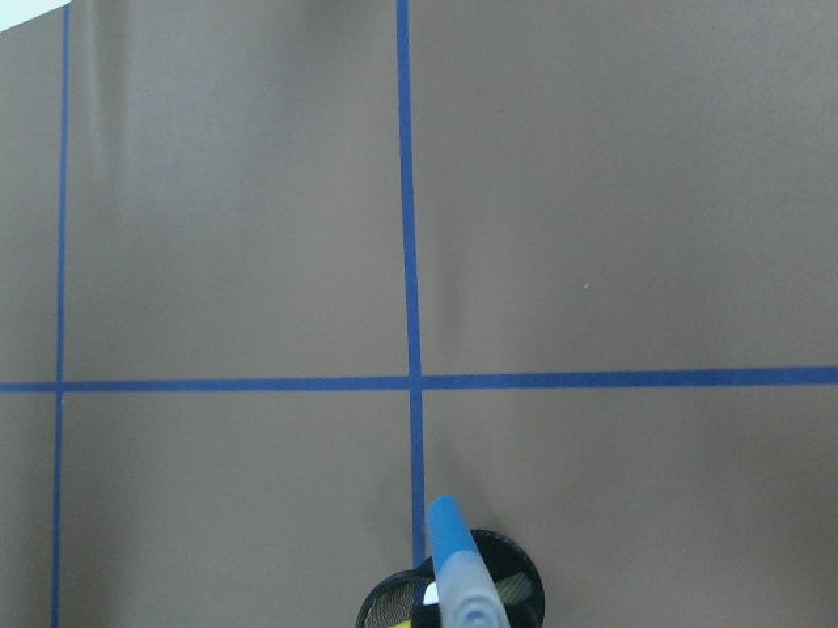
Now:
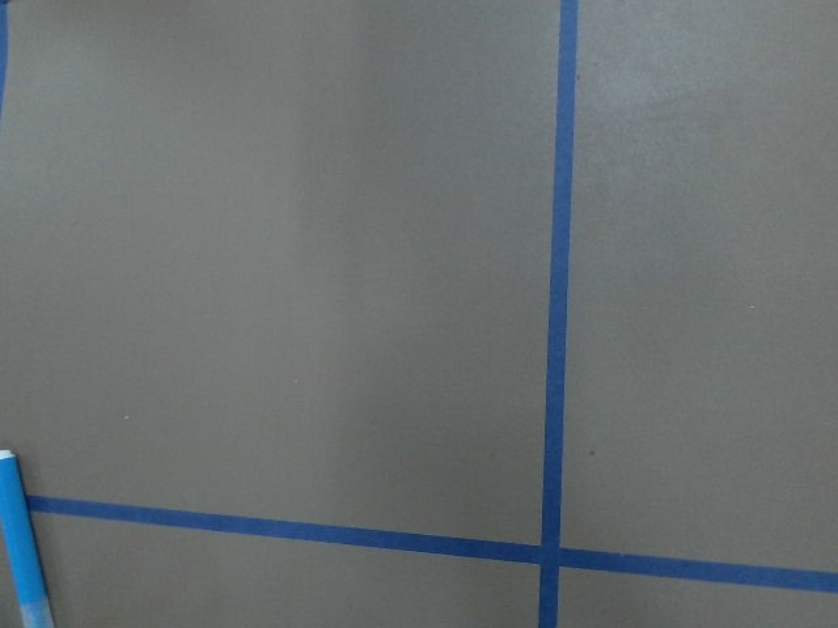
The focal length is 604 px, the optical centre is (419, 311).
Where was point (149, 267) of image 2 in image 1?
[590, 137]
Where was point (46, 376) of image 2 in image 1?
[490, 259]
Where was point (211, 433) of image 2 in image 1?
[687, 289]
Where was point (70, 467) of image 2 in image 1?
[529, 342]
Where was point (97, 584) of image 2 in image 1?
[575, 450]
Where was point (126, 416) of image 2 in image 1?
[584, 285]
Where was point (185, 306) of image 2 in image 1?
[637, 168]
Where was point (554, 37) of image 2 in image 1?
out of view
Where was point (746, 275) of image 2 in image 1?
out of view
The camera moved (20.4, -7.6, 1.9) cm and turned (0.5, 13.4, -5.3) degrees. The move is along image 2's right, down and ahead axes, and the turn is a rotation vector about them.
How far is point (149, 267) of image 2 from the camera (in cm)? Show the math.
Same point in image 1: (590, 137)
Lens distortion: small
Corrected for the turn = (590, 137) rotated by (-0.5, -13.4, 5.3) degrees = (459, 159)
Shift in x = 459 - 149 = 310 px
Pixels from centre = 459 - 419 = 40 px
Depth = (focal length · move right - pixels from centre · move ahead) / shift = (604 · 20.4 - 40 · 1.9) / 310 = (12321.6 - 76) / 310 = 12245.6 / 310 = 39.5 cm
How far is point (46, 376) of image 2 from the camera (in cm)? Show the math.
Same point in image 1: (490, 259)
Lens distortion: small
Corrected for the turn = (490, 259) rotated by (-0.5, -13.4, 5.3) degrees = (353, 265)
Shift in x = 353 - 46 = 307 px
Pixels from centre = 353 - 419 = -66 px
Depth = (focal length · move right - pixels from centre · move ahead) / shift = (604 · 20.4 - (-66) · 1.9) / 307 = (12321.6 - (-125.4)) / 307 = 12447 / 307 = 40.5 cm
